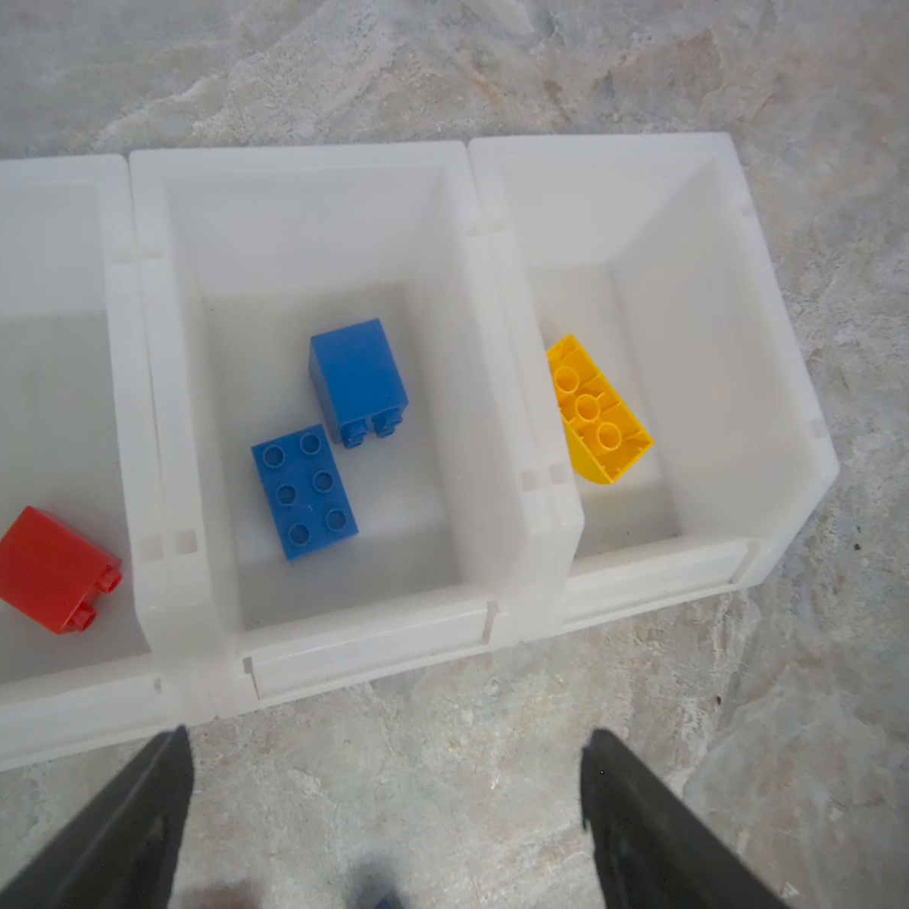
Prompt: Vertically in the image, from the blue lego seen at (354, 367) to the red lego seen at (45, 570): up or down?
Response: down

Prompt: In terms of the image's left and right, which way does the red lego seen at (45, 570) go to reach the yellow curved plastic brick seen at (606, 433)?
Response: right

Prompt: In this photo, which way must the red lego seen at (45, 570) travel vertically to reach the yellow curved plastic brick seen at (606, 433): up or down?
Response: up

Prompt: If the goal is clearance from the blue lego seen at (354, 367), is the correct sideways move for the gripper right or left?
Response: right

